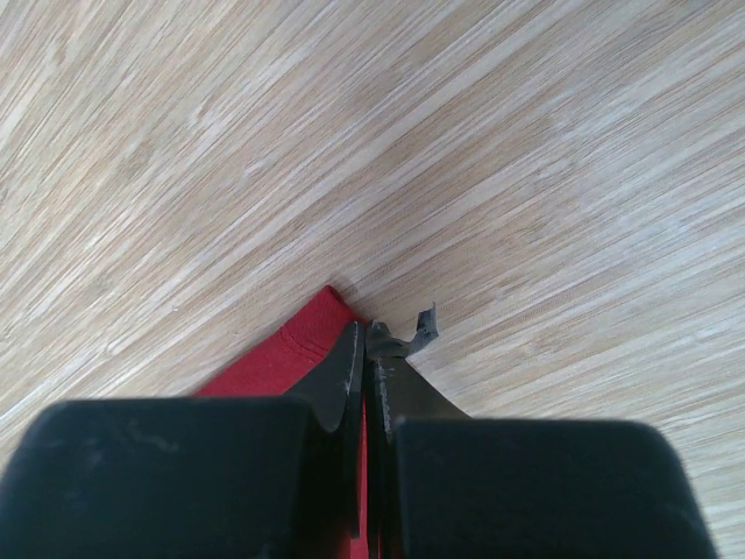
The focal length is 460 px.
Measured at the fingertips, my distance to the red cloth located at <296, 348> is 0.028 m.
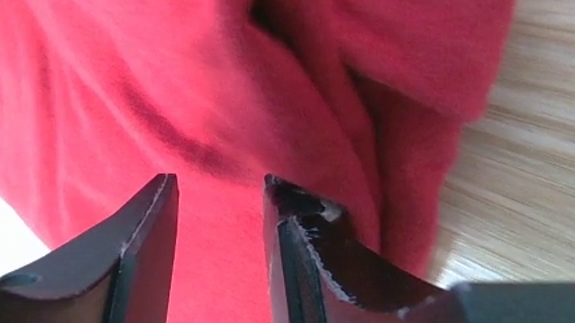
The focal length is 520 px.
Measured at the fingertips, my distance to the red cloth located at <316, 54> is 0.055 m.
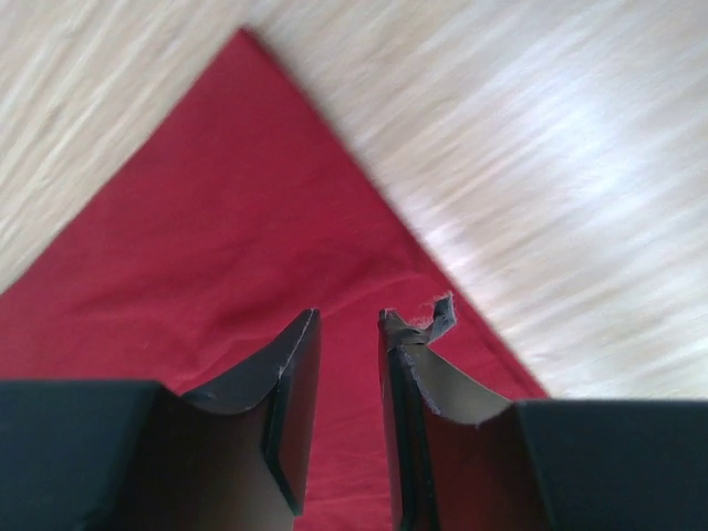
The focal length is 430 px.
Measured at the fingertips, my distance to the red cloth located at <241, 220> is 0.127 m.
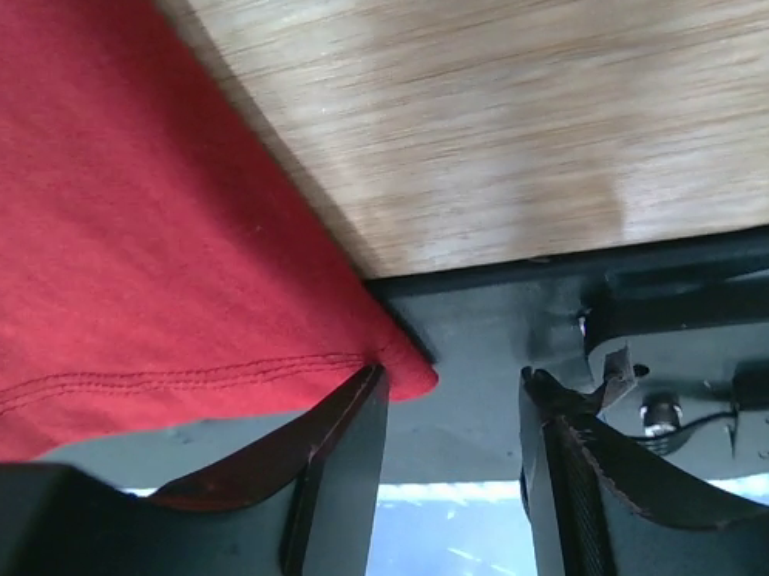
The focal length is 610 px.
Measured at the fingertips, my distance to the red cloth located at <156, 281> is 0.070 m.
